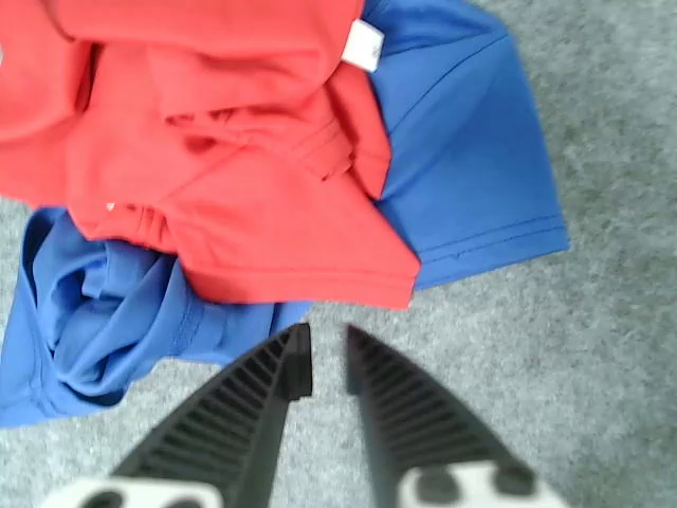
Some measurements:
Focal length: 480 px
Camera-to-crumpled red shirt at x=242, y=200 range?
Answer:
19.7 cm
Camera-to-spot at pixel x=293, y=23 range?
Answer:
17.8 cm
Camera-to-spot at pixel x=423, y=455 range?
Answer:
8.3 cm
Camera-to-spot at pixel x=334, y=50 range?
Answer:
18.4 cm
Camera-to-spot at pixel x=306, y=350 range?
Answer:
12.1 cm
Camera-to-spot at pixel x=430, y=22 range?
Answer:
21.5 cm
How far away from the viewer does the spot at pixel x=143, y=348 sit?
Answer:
17.8 cm
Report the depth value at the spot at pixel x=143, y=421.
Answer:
26.7 cm
